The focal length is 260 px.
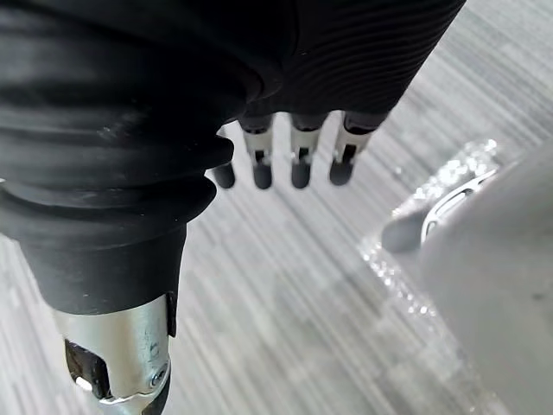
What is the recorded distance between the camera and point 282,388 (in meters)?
0.59

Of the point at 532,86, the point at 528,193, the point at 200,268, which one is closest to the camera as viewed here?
the point at 528,193

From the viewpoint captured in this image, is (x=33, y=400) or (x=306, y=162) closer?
(x=306, y=162)

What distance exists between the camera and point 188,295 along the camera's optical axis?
2.274 feet

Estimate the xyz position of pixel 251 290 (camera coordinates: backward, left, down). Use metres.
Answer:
(-0.624, 0.043, 0.174)

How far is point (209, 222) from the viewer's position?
672 mm

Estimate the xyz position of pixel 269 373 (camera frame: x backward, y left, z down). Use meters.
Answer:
(-0.603, 0.000, 0.356)

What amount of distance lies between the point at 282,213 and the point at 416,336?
0.35 meters

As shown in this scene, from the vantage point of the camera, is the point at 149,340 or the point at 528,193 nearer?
the point at 149,340

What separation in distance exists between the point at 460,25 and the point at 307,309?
2.090 feet

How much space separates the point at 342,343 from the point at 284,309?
0.450 feet

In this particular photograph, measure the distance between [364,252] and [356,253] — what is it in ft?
0.05

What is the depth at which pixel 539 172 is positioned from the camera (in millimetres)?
145

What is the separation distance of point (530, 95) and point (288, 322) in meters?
0.63

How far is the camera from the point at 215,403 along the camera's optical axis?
2.154ft

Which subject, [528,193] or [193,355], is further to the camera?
[193,355]

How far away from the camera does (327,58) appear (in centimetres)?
6.1

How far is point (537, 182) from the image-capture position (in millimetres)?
144

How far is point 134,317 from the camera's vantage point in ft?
0.21

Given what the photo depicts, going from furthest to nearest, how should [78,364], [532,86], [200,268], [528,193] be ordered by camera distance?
[200,268], [532,86], [528,193], [78,364]

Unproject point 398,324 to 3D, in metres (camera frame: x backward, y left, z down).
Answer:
(-0.505, -0.250, 0.205)

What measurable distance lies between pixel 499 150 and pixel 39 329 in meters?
1.38

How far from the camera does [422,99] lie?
50.5 cm
